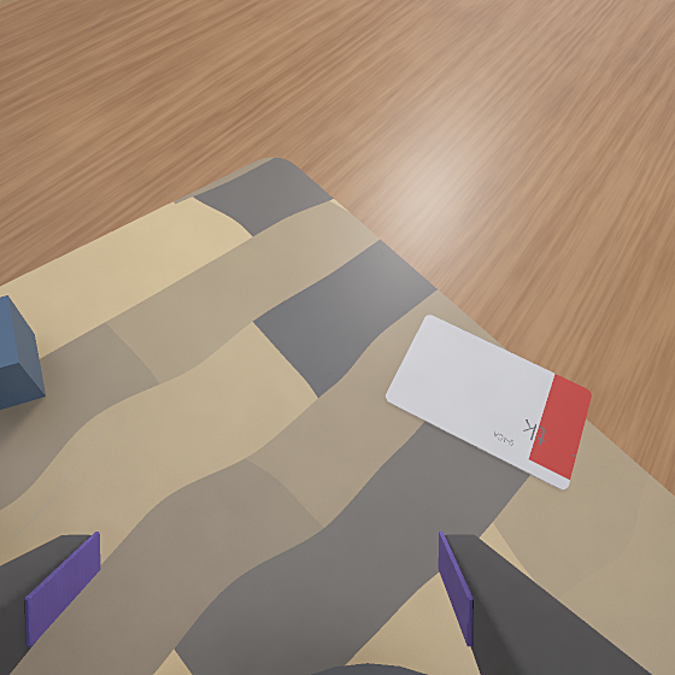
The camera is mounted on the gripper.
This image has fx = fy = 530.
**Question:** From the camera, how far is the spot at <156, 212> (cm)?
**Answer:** 28.0 centimeters

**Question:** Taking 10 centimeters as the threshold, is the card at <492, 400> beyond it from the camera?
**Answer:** yep

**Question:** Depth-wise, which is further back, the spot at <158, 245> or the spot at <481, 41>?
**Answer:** the spot at <481, 41>

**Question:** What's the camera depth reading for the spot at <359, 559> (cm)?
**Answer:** 20.2 centimeters

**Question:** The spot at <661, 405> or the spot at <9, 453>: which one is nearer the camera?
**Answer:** the spot at <9, 453>

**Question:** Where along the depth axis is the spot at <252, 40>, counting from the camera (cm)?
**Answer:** 37.7 centimeters

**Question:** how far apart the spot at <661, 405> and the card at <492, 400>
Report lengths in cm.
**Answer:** 8.7 centimeters

